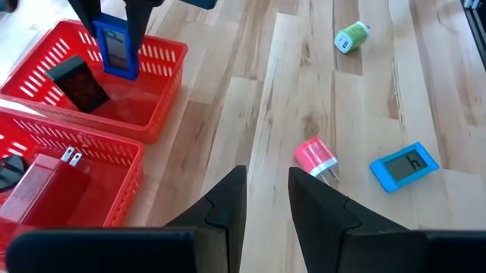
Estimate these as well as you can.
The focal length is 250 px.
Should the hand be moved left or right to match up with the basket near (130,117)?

Left.

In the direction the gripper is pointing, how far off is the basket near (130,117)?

18.0cm.

